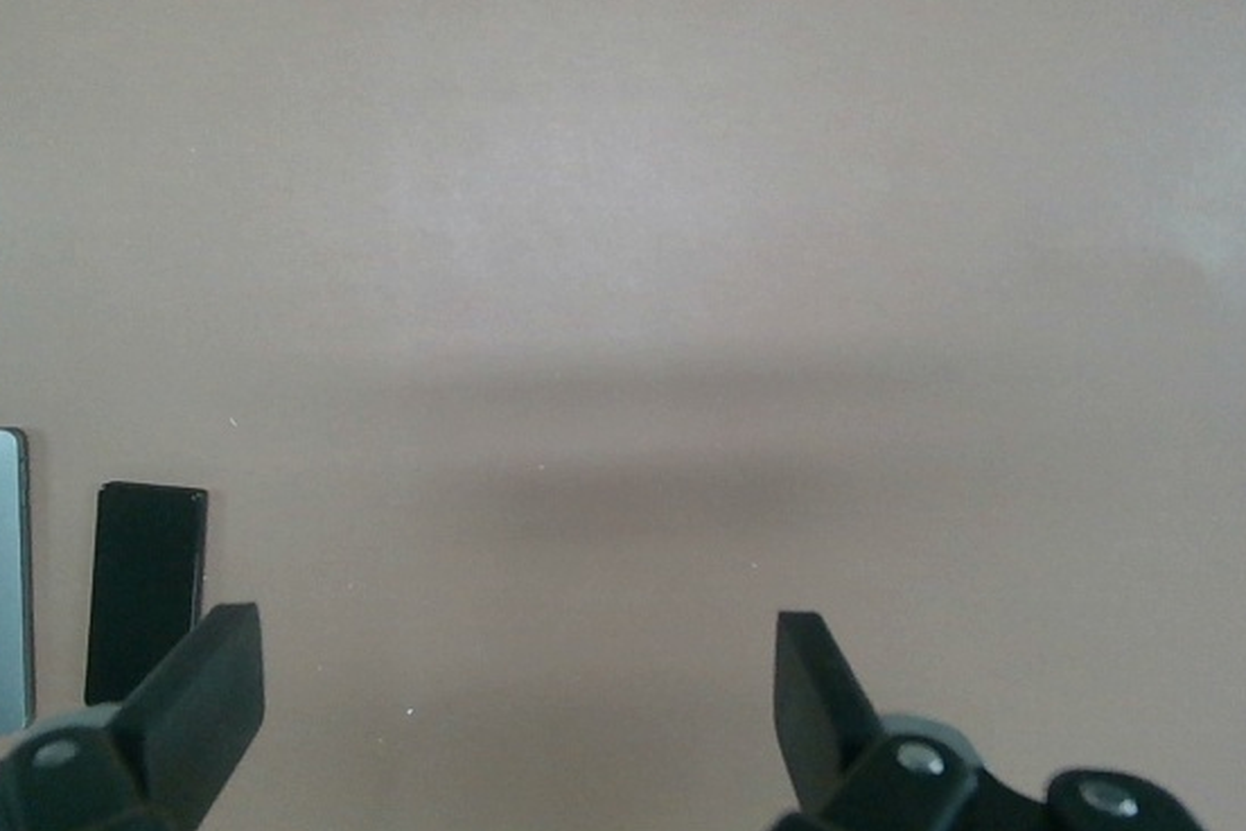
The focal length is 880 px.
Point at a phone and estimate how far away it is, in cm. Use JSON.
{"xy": [145, 592], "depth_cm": 59.2}
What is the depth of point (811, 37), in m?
0.57
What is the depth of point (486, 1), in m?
0.57
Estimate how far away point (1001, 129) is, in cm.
57.5
